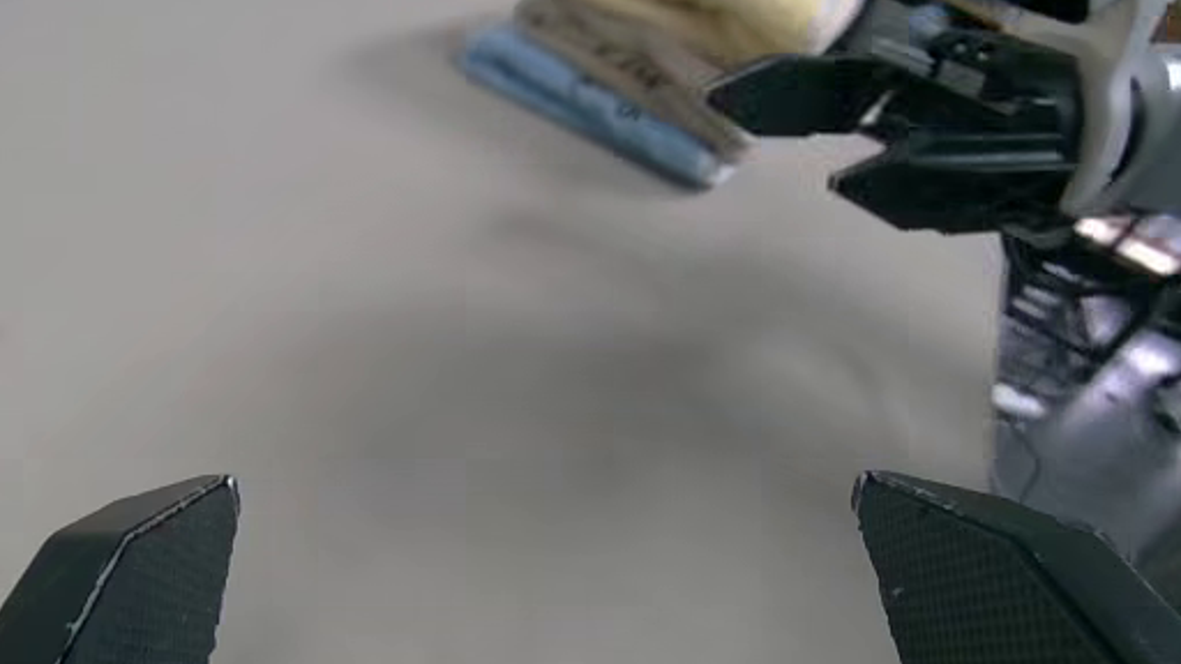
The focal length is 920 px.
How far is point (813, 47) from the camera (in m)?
0.474
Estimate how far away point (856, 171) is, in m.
0.283
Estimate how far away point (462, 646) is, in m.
0.218
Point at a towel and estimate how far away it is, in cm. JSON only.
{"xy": [499, 58], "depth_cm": 52.3}
